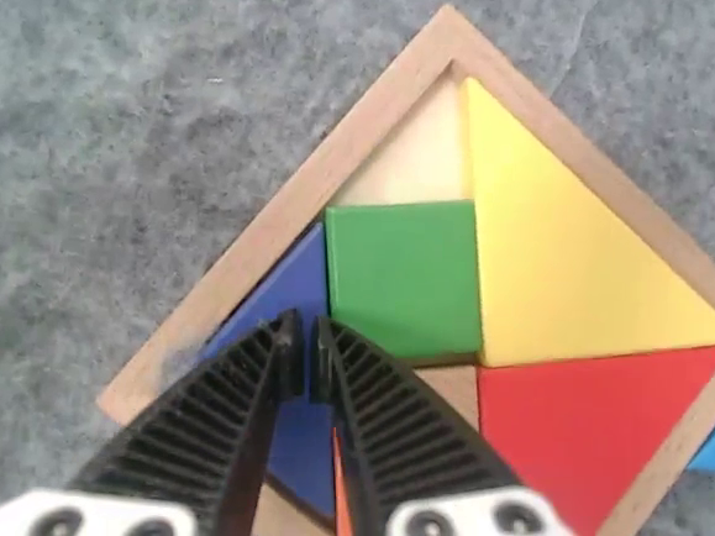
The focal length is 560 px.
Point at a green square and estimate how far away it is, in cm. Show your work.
Location: (403, 261)
Edge pixels: (399, 205), (407, 355)
Size in pixels = √((407 − 399)² + (355 − 205)²) = 150 px
Real size ≈ 3.6 cm
Distance from the camera = focal length × real size ÷ size in pixels = 560 × 3.6 ÷ 150 = 13.4 cm
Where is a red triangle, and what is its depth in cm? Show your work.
Location: (578, 425)
Edge pixels: (602, 358), (615, 503)
Size in pixels = √((615 − 602)² + (503 − 358)²) = 146 px
Real size ≈ 3.7 cm
Distance from the camera = focal length × real size ÷ size in pixels = 560 × 3.7 ÷ 146 = 14.2 cm
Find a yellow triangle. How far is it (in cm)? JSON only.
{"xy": [576, 288], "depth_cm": 14.2}
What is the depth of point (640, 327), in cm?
14.3
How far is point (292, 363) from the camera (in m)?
0.115
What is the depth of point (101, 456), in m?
0.084
